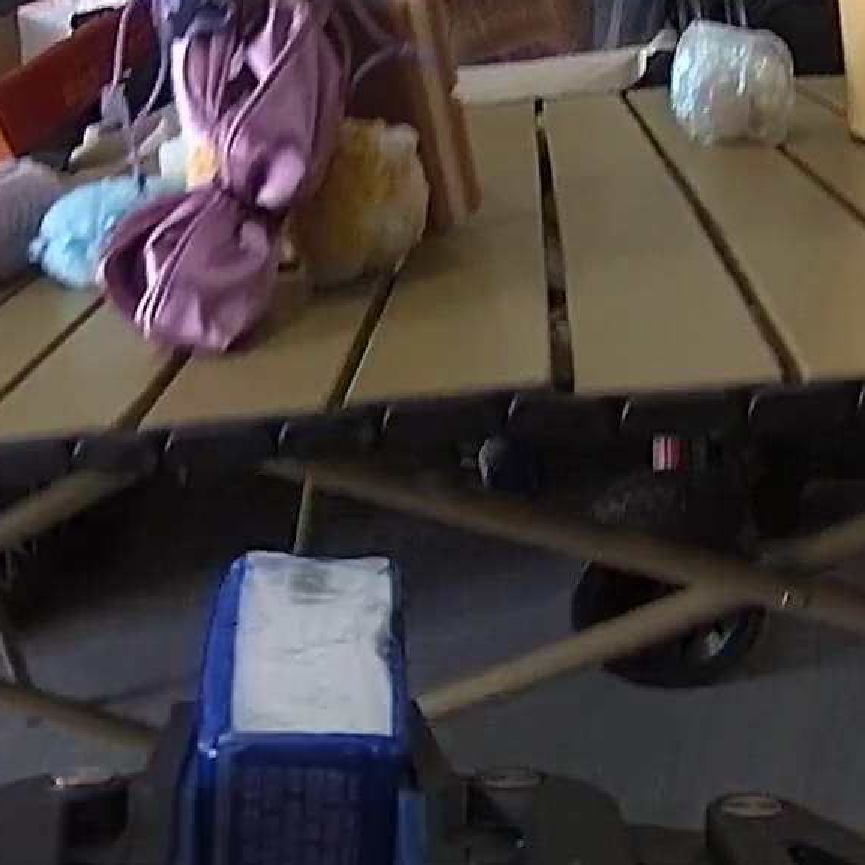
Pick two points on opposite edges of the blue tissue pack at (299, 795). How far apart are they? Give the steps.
Real size ≈ 2.0 cm
Endpoints: (191, 790), (401, 801)
Apparent size = √((401 - 191)² + (801 - 790)²) = 210 px
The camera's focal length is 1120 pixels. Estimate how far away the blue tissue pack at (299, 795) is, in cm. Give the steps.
Distance = focal length × real size / apparent size = 1120 × 2.0 / 210 = 10.7 cm
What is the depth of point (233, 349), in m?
0.356
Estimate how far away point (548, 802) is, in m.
0.092
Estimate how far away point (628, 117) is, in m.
0.624
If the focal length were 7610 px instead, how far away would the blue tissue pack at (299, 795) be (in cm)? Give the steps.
Distance = focal length × real size / apparent size = 7610 × 2.0 / 210 = 72.5 cm
